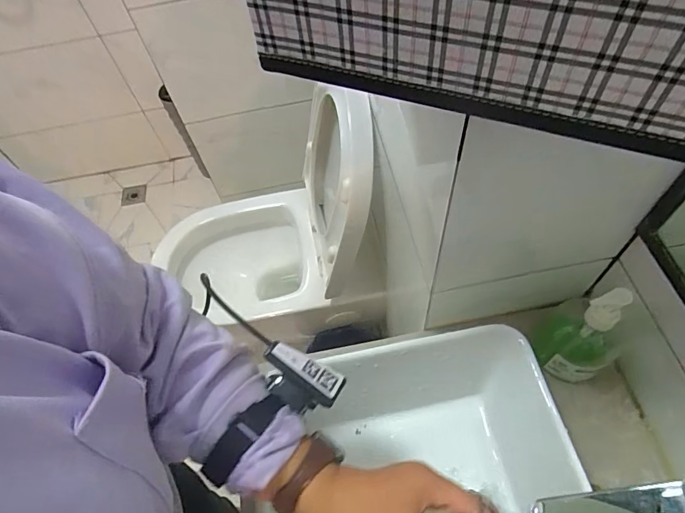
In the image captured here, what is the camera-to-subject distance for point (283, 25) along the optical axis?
253 mm

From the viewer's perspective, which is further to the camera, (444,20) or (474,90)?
(474,90)

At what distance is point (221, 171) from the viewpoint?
51.96 inches

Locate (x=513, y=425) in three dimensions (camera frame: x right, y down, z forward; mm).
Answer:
(185, 184, 472)

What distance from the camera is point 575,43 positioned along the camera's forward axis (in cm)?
19.7

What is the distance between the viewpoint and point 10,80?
1516 millimetres

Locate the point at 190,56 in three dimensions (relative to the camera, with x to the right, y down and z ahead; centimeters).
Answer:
(-35.2, -46.3, 103.6)

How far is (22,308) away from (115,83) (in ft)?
5.099

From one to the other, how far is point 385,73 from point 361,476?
28.1 centimetres

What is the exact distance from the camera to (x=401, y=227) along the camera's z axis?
2.998 feet

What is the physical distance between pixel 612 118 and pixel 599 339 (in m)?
0.382

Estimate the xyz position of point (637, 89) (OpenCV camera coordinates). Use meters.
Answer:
(0.135, -0.076, 0.202)

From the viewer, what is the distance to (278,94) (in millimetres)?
1119

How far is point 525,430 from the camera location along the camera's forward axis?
460 mm

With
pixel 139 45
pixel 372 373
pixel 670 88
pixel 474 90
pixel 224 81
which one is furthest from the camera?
pixel 139 45

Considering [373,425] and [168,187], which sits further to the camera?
[168,187]

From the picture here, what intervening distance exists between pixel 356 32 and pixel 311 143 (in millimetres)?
802

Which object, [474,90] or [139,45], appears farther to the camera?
[139,45]

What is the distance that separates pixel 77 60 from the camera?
1.463m

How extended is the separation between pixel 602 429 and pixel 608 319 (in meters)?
0.145

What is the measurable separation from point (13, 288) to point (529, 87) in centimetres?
28.4

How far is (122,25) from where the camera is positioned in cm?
132.3

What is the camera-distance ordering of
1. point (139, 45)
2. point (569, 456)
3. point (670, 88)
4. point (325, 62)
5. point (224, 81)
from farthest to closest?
point (139, 45) > point (224, 81) > point (569, 456) > point (325, 62) > point (670, 88)
